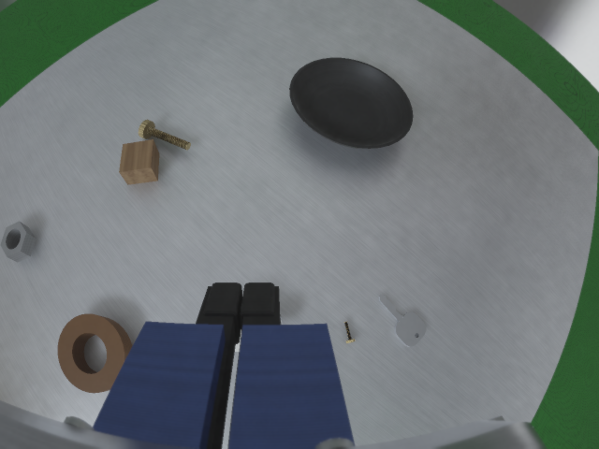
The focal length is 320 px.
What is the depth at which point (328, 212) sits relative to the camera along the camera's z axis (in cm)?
27.5

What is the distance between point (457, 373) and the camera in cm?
23.3

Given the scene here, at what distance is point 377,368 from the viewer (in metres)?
0.229

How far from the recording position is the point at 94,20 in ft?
5.755

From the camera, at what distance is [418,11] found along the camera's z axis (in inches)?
17.83

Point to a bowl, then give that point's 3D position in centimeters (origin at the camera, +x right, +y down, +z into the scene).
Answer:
(351, 103), at (5.8, -13.1, 32.5)

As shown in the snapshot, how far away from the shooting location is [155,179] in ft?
0.864

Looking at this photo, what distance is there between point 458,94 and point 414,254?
25.2 cm

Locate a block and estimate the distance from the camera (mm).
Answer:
(139,162), 246 mm

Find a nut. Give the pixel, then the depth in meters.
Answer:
[13, 238], 0.218 meters

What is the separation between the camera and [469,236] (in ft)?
0.937

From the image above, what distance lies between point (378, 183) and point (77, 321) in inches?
11.33

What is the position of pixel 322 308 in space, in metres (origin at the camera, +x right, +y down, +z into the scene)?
(0.018, 0.066, 0.243)

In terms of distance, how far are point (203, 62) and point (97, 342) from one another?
0.321 m

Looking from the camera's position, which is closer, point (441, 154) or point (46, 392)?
point (46, 392)

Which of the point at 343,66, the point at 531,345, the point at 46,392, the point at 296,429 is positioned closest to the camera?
the point at 296,429

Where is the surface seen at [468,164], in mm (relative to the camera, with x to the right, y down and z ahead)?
(192, -68, 321)

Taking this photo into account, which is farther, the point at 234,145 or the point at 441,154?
the point at 441,154

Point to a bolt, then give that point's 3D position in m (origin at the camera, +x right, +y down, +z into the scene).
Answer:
[348,334], at (0.039, 0.085, 0.233)

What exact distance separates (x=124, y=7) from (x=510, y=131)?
2.747 m

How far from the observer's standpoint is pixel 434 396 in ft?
0.735
